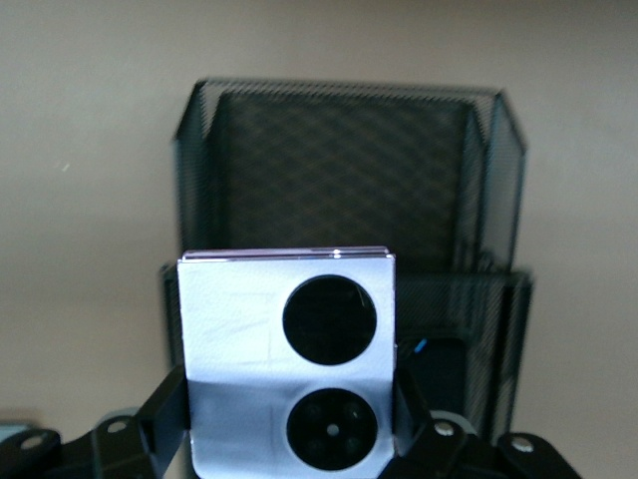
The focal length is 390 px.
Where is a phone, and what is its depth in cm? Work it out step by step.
Position in the image: (287, 329)
Opposite edges: (185, 365), (395, 362)
Size in the image = sqrt((395 - 185)^2 + (365 - 362)^2) = 210 px
Physical size ≈ 7.6 cm
Depth = focal length * physical size / size in the image = 390 * 7.6 / 210 = 14.1 cm
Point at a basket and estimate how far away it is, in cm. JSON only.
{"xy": [350, 151], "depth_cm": 38.5}
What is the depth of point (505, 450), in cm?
9.9
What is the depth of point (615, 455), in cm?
46.6
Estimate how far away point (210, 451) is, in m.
0.142
